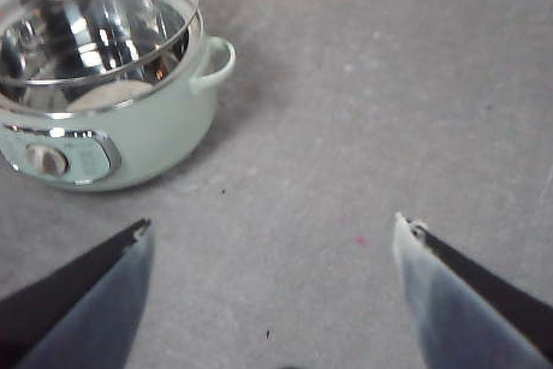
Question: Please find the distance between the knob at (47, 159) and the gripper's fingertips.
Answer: Approximately 42.8cm.

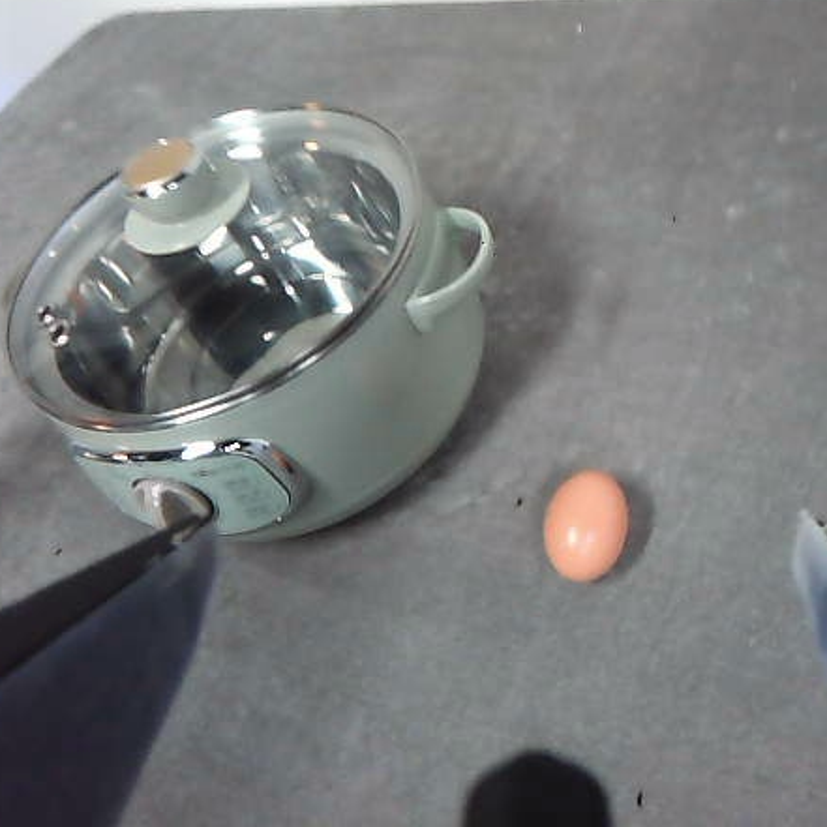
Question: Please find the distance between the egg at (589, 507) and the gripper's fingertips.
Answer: Approximately 29.4cm.

